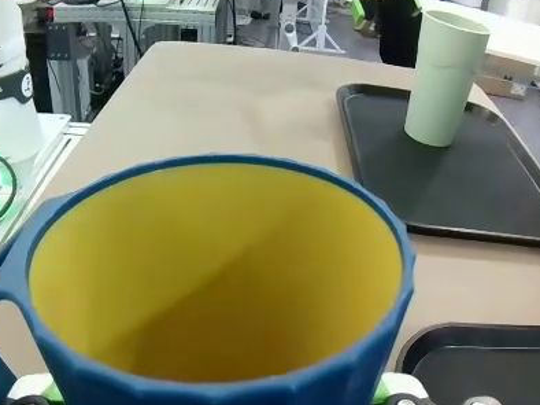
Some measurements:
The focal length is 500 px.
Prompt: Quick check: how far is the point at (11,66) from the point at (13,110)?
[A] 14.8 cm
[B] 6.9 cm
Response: B

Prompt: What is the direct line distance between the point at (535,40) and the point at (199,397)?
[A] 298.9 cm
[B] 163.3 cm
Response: B

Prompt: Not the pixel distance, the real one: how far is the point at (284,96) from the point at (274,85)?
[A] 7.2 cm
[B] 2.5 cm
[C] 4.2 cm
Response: C

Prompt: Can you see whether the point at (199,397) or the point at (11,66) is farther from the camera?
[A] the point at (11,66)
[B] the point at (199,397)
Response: A

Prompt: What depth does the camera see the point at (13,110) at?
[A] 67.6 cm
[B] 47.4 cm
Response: A

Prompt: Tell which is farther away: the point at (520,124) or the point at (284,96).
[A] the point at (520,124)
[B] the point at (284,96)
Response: A

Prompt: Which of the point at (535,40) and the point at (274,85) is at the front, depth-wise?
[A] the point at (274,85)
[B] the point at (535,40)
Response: A

